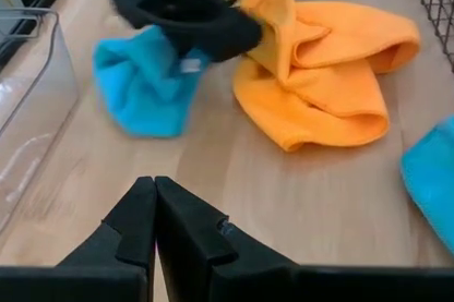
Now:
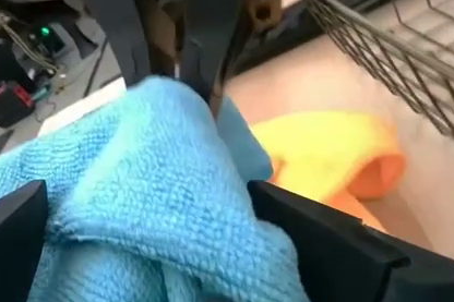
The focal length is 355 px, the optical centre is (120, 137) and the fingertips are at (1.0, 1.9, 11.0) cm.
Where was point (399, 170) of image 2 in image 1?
[407, 59]
